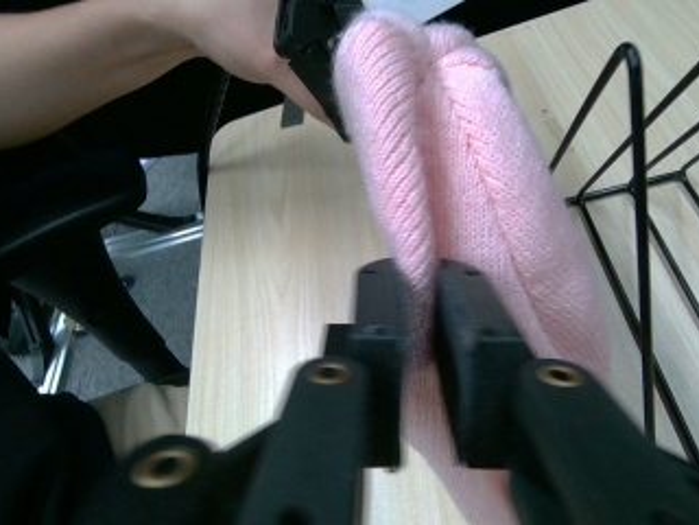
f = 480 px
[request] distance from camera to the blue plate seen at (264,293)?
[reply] no blue plate in this image
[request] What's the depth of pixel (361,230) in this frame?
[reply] 13.5 in
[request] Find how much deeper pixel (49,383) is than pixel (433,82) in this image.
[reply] 44.5 in
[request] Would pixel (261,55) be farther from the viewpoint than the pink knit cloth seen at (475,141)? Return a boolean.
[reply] true
